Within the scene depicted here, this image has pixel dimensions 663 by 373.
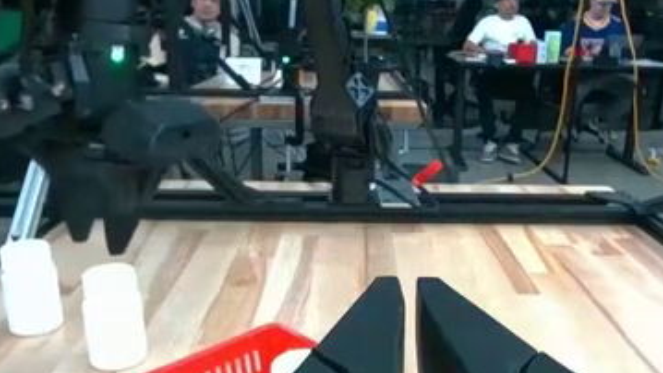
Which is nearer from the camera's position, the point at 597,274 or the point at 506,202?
the point at 597,274

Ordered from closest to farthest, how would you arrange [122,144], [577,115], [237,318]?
[122,144], [237,318], [577,115]

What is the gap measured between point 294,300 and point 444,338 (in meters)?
0.48

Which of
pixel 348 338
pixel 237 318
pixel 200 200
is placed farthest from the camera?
pixel 200 200

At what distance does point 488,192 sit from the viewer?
2.718 feet

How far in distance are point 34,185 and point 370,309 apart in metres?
0.72

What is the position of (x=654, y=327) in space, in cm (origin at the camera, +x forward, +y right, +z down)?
(49.6, 27.7, 12.1)

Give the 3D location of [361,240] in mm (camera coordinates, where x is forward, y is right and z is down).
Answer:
(699, 35, 64)

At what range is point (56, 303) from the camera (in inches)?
19.95

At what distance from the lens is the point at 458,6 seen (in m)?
4.40

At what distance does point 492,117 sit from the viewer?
158.12 inches

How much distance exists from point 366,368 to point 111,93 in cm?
36.6

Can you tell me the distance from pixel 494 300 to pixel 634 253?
22.0 centimetres

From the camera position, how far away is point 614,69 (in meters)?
3.92

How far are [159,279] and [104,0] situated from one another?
0.977 feet

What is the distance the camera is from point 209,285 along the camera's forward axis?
0.58 meters

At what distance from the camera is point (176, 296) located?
561 millimetres

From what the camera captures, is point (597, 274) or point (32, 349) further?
point (597, 274)

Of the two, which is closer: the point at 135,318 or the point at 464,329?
the point at 464,329

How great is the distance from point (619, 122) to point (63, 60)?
4507 millimetres

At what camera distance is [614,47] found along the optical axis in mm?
3950

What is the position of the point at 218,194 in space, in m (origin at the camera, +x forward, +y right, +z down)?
(0.803, -0.147, 0.012)

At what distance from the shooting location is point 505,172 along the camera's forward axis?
3699mm
